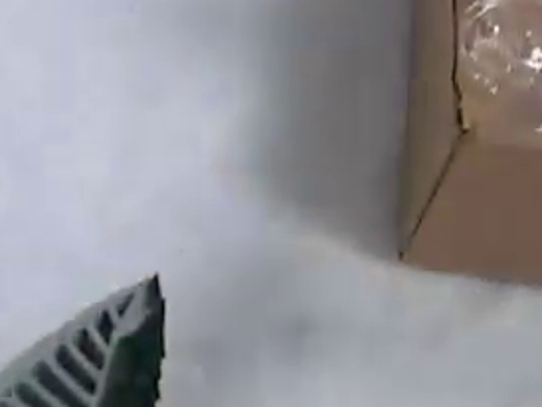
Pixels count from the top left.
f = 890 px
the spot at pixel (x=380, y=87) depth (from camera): 9.1 inches
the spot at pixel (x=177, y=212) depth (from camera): 8.3 inches
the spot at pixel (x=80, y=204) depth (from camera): 8.3 inches
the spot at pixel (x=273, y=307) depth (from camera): 8.0 inches
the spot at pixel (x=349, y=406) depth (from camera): 7.6 inches
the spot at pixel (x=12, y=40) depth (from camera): 9.2 inches
